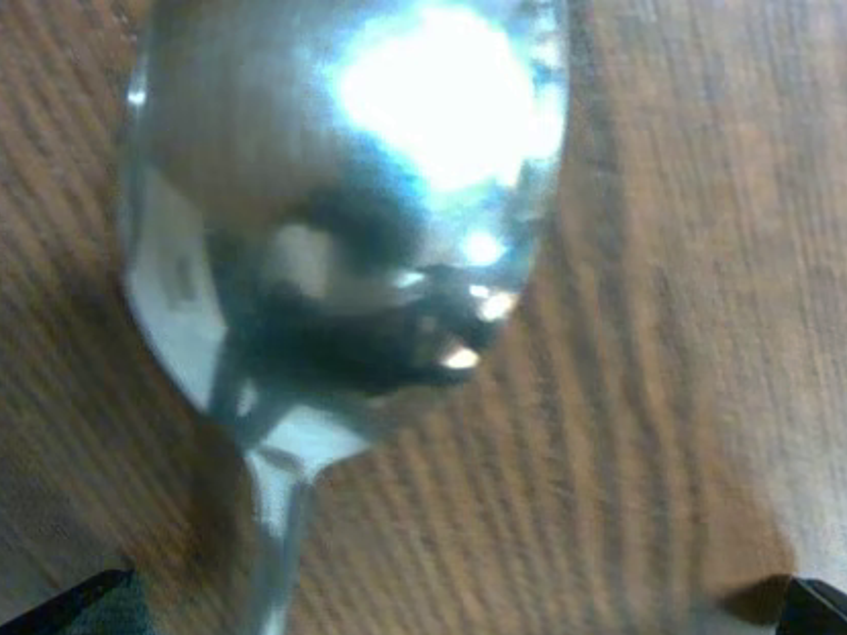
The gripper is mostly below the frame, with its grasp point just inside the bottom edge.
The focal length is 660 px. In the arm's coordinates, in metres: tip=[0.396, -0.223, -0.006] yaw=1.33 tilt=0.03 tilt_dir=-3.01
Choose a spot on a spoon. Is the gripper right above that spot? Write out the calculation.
Spoon: pixel (343, 150)
Going straight down, the gripper lands at: (456, 597)
Error right in the image ≈ -0.011 m
Error up in the image ≈ 0.063 m
Image right, in the arm's axes = (cos(yaw), sin(yaw)) = (cos(1.33), sin(1.33)) = (0.238, 0.971)
Image up, in the arm's axes = (-sin(yaw), cos(yaw)) = (-0.971, 0.238)
Move = error right × image right + error up × image up = -0.011 × (0.238, 0.971) + 0.063 × (-0.971, 0.238) = (-0.064, 0.004) m
New position = tip + move = (0.396, -0.223) + (-0.064, 0.004) = (0.332, -0.219) m
Length of the move = √((-0.064)² + 0.004²) = 0.064 m
Lined up (within 0.02 m)? 0.064 ≥ 0.02, so no
